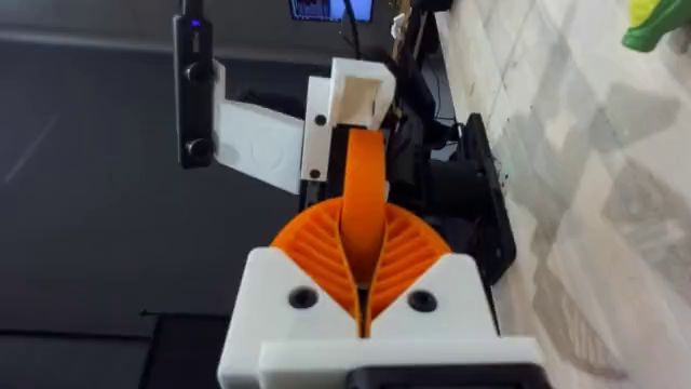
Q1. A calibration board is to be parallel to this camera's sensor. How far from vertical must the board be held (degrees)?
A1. 1

